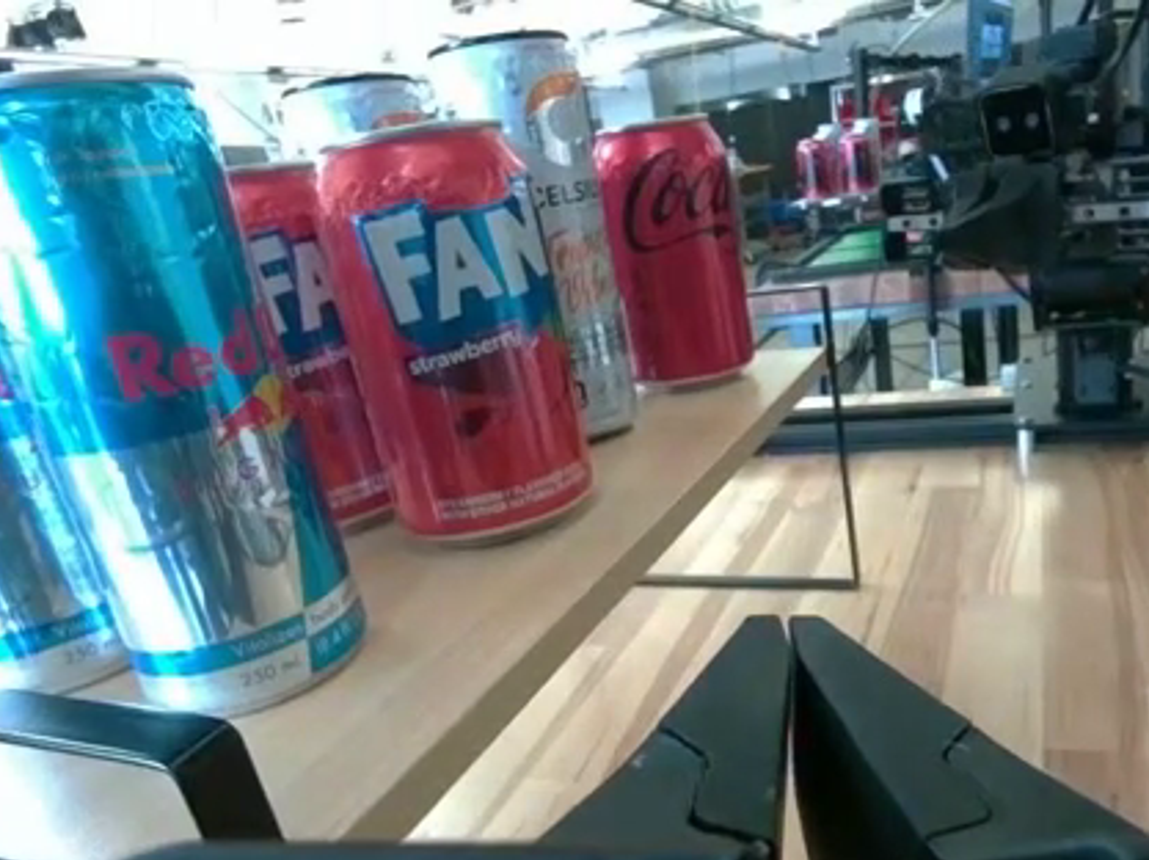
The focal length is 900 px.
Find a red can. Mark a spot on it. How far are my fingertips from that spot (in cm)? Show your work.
Where the fingertips would meet: at (791, 661), depth ≈ 11.0 cm
Red can: at (422, 191), depth ≈ 23.6 cm
Ahead = object depth - fingertip depth = 23.6 - 11.0 = 12.6 cm
Right of the fingertips ≈ -8.6 cm
Down from the fingertips ≈ -10.2 cm
Straight-line distance = √(ahead² + right² + down²) = √(12.6² + (-8.6)² + (-10.2)²) = 18.4 cm
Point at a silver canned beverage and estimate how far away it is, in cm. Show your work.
Pixel: (337, 108)
Edge pixels: (286, 127), (422, 83)
Size in pixels = √((422 - 286)² + (127 - 83)²) = 143 px
Actual size ≈ 5.6 cm
Distance from the camera = focal length × actual size / size in pixels = 900 × 5.6 / 143 = 35.2 cm
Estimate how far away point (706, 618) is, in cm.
52.8
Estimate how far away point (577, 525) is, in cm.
28.5
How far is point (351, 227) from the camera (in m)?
0.239
